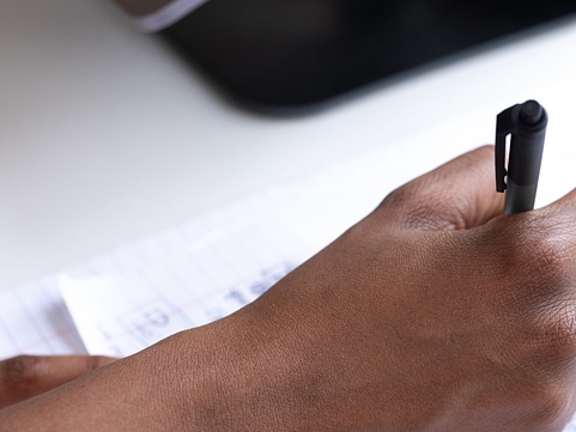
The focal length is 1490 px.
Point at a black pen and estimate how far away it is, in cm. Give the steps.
Position in the image: (520, 153)
Edges: (515, 212), (523, 102)
Apparent size = sqrt((523 - 515)**2 + (212 - 102)**2) = 110 px
Physical size ~ 3.1 cm
Distance = focal length * physical size / apparent size = 1490 * 3.1 / 110 = 42.0 cm
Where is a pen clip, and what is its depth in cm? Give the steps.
Position in the image: (501, 145)
Edges: (497, 189), (508, 107)
Apparent size = sqrt((508 - 497)**2 + (189 - 107)**2) = 83 px
Physical size ~ 2.3 cm
Distance = focal length * physical size / apparent size = 1490 * 2.3 / 83 = 41.3 cm
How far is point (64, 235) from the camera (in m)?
0.557
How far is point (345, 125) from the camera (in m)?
0.610
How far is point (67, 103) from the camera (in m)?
0.624
